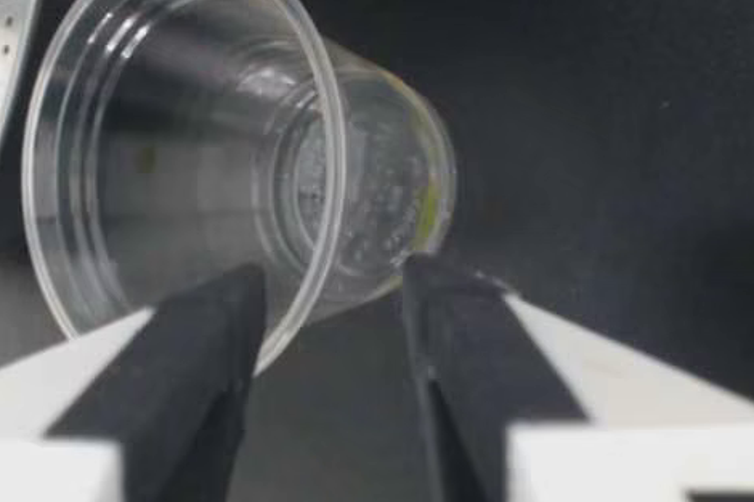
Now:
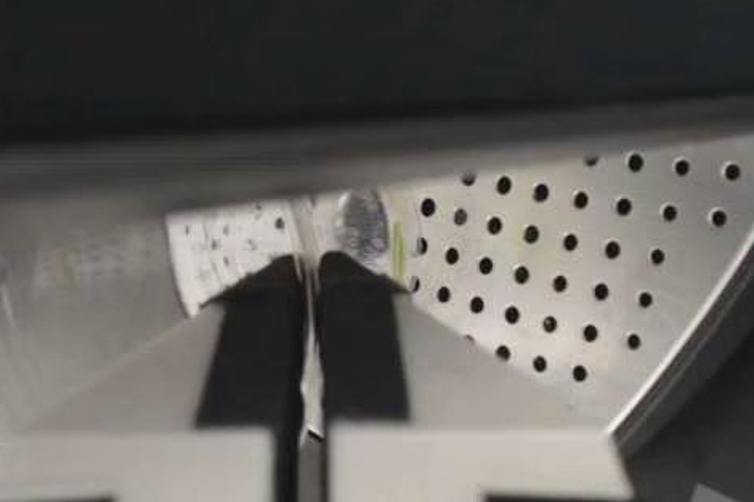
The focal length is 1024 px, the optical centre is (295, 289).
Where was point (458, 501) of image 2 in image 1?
moved
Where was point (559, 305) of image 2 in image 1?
out of view
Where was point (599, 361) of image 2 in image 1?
out of view
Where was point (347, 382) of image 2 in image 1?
on the gripper
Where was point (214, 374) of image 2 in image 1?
on the gripper
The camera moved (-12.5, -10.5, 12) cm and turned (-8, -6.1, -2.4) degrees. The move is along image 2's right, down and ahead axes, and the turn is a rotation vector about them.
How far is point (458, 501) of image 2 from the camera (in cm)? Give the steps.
Same point in image 1: it moved, so can't triangulate
Estimated depth: about 6.4 cm
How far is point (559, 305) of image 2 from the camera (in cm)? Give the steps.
Same point in image 1: out of view, so can't triangulate
Estimated depth: about 20.6 cm
